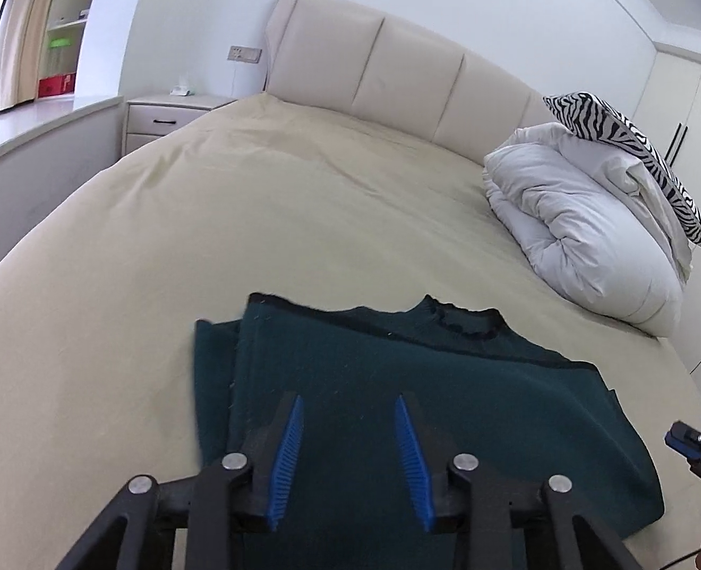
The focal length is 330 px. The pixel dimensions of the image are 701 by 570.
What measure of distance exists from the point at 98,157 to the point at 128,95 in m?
0.366

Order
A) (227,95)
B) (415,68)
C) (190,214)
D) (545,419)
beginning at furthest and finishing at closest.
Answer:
1. (227,95)
2. (415,68)
3. (190,214)
4. (545,419)

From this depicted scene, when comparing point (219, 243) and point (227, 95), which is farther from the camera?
point (227, 95)

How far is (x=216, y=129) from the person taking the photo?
2.242ft

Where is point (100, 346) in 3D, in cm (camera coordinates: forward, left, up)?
(17.7, 17.5, -3.8)

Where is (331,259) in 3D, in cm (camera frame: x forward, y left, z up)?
(36.1, 2.1, 2.8)

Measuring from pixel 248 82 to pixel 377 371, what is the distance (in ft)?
5.842

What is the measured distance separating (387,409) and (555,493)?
17.1 cm

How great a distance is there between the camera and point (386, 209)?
21.55 inches

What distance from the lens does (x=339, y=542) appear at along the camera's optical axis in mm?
137

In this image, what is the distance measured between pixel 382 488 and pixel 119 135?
1753 mm

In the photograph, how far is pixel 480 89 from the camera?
4.571ft

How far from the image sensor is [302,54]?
1283mm

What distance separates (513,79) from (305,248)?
178.3 cm

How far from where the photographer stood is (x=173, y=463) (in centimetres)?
14.1

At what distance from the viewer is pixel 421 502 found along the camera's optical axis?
0.224ft

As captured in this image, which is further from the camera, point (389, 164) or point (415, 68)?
point (415, 68)

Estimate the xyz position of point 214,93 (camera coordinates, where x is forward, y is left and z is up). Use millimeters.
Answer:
(1473, 738, 1078)

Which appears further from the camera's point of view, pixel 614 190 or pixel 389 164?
pixel 389 164

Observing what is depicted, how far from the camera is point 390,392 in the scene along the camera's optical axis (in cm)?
23.5

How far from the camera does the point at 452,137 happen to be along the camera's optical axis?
5.047 feet

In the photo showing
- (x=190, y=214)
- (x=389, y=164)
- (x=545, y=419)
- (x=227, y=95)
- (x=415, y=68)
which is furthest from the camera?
(x=227, y=95)

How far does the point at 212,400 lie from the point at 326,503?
93 millimetres
